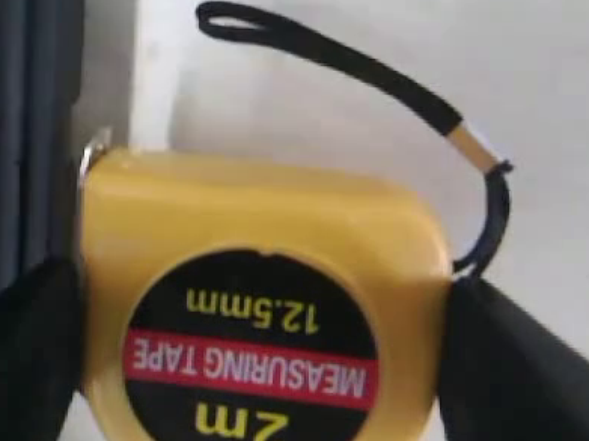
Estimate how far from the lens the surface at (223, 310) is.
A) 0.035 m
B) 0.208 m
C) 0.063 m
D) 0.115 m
D)

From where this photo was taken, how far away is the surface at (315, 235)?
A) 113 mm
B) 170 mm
A)

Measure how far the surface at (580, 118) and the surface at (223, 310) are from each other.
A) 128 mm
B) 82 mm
B)

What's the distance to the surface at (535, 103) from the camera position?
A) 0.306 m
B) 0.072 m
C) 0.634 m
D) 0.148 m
D)

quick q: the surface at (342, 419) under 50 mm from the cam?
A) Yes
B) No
B)

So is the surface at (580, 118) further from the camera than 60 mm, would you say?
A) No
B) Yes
B)

